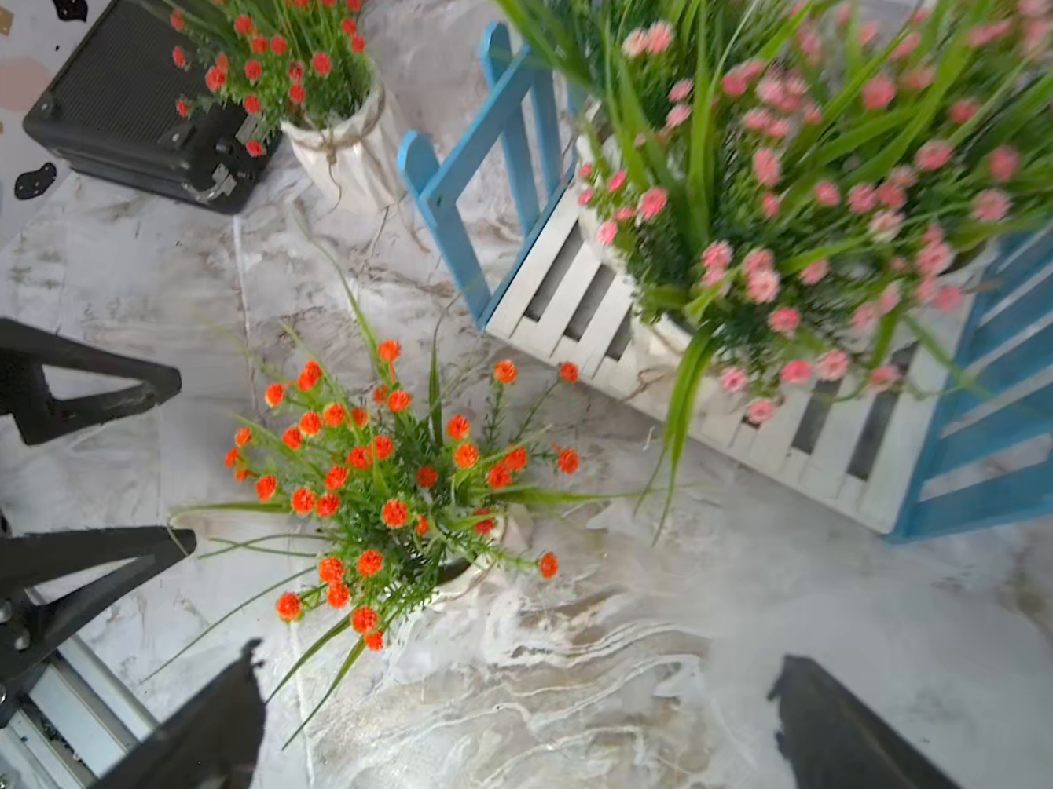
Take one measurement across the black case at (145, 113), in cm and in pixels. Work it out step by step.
True span ≈ 21.2 cm
Endpoints: (69, 58), (251, 190)
Span in the image = √((251 − 69)² + (190 − 58)²) = 225 px
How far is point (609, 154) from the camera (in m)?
0.232
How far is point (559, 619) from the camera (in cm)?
32.2
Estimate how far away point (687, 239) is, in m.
0.227
